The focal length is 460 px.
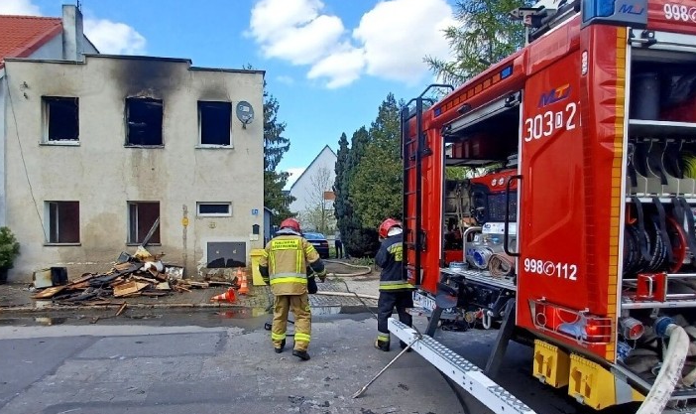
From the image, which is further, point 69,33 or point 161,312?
point 69,33

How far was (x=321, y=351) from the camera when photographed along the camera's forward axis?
19.4 feet

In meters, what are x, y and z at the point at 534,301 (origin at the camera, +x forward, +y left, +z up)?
(3.27, -1.29, -0.65)

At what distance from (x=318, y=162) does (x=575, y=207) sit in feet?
133

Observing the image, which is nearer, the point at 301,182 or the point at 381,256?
the point at 381,256

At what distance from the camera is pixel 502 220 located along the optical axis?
4436mm

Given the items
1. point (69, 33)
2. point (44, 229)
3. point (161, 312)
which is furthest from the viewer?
point (69, 33)

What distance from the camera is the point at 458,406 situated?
4242 millimetres

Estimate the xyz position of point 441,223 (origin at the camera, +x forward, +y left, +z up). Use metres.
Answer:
(4.77, -0.96, -0.17)

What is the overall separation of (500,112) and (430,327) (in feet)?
7.13

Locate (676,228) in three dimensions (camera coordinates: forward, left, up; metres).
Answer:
(3.02, -2.07, -0.14)

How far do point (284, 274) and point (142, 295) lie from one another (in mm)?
5488

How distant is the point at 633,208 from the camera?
9.87 feet

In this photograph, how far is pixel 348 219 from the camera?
20523 mm

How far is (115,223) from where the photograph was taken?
37.7 ft

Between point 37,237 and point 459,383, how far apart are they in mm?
11737

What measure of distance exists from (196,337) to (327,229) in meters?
25.9

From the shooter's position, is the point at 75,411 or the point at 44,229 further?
the point at 44,229

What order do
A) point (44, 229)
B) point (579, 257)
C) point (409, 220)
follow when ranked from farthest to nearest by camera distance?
point (44, 229), point (409, 220), point (579, 257)

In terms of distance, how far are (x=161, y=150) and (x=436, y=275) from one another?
925 centimetres

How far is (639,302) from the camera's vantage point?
9.42 feet

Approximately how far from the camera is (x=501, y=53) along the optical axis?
37.3 feet

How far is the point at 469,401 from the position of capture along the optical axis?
172 inches
